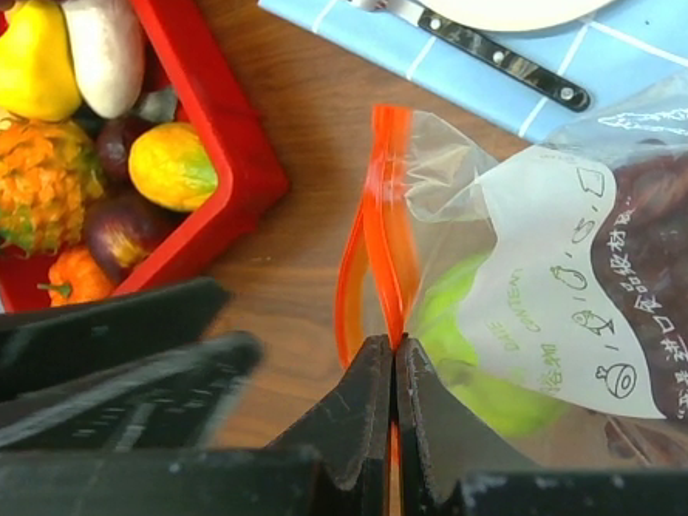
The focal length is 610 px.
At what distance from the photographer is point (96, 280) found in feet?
1.674

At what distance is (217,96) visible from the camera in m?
0.422

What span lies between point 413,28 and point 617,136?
0.505 feet

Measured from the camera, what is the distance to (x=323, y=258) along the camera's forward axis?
44.0 centimetres

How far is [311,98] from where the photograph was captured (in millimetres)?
437

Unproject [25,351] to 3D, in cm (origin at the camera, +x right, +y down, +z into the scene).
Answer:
(-10.5, 3.1, 21.0)

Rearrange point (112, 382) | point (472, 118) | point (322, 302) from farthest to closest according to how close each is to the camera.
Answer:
1. point (322, 302)
2. point (472, 118)
3. point (112, 382)

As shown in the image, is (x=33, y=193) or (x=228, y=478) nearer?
(x=228, y=478)

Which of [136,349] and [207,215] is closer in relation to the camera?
[136,349]

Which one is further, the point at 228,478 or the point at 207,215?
the point at 207,215

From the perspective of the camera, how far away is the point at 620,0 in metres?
0.311

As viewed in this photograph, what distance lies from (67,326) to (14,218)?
1.023ft

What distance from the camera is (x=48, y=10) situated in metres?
0.461

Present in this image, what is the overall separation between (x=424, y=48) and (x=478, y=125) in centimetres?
5.9

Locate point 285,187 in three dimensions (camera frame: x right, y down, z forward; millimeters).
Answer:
(-41, -50, 445)

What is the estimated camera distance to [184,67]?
1.314ft

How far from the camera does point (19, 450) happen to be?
0.167 meters

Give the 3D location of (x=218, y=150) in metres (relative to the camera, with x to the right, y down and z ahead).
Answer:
(-0.076, -0.066, 0.383)

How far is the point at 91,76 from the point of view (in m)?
0.473

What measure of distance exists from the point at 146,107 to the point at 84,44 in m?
0.064

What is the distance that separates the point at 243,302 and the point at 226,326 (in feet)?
0.095

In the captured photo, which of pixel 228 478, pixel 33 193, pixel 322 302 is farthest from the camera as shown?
pixel 33 193

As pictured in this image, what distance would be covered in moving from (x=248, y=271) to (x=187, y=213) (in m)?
0.063
